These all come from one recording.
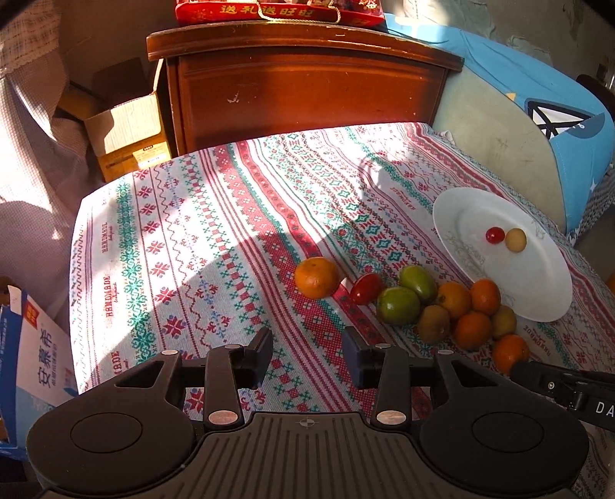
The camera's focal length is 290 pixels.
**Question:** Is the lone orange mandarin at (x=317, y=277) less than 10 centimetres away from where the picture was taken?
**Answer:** no

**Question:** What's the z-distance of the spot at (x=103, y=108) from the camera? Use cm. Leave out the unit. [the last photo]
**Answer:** 45.6

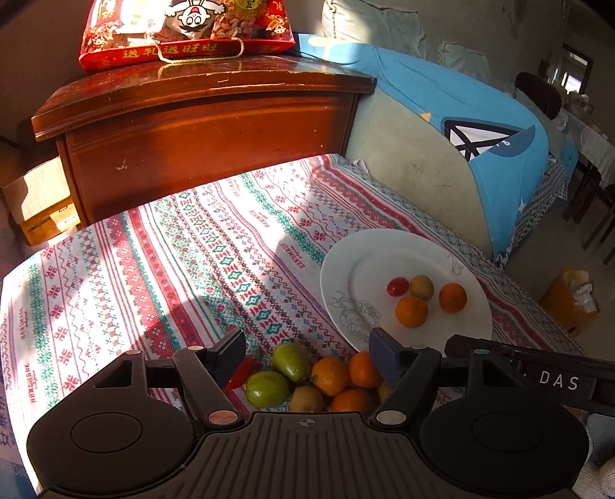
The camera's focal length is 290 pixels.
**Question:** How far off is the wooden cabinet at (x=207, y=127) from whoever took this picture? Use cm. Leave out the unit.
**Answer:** 31.0

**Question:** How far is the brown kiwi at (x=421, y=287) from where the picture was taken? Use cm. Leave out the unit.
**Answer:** 28.2

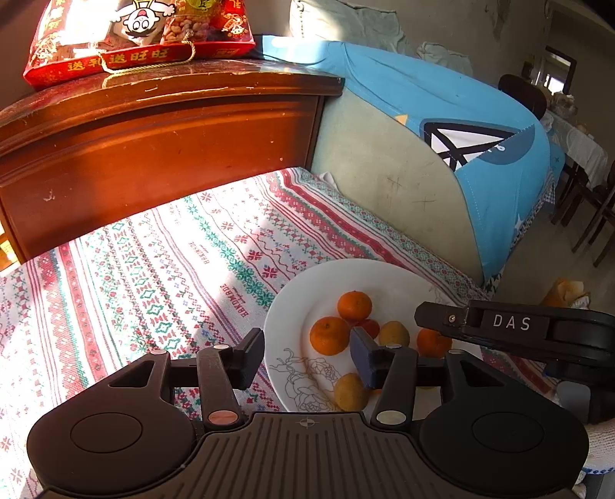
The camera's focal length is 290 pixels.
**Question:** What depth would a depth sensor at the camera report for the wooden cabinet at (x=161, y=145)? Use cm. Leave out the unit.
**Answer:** 26.4

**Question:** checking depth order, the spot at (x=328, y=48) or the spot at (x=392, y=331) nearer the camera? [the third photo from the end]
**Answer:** spot at (x=392, y=331)

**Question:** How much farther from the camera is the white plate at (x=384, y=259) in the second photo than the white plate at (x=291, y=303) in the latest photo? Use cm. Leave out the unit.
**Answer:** 8.2

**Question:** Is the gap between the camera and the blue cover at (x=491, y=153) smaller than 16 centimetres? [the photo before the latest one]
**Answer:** no

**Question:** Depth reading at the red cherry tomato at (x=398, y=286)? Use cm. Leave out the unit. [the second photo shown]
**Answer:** 28.5

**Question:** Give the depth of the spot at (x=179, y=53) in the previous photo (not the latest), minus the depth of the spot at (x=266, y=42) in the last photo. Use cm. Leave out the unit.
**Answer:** -7.8

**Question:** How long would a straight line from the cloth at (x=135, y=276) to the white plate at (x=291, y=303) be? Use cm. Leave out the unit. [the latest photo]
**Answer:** 15.2

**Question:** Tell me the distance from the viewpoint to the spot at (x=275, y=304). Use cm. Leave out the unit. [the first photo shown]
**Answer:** 20.6

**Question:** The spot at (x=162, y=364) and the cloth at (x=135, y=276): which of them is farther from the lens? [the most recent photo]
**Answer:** cloth at (x=135, y=276)

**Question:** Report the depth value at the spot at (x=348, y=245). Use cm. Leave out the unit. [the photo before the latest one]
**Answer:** 32.5

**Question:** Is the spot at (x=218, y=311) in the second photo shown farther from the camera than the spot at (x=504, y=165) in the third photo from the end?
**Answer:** no

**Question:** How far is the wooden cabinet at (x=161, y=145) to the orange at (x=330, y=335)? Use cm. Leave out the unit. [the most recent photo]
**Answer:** 26.0

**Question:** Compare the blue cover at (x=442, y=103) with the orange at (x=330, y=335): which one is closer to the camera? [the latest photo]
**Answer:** orange

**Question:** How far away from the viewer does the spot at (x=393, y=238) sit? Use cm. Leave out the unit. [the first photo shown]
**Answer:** 26.3

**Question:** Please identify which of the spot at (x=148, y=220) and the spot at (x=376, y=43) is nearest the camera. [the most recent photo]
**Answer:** spot at (x=148, y=220)

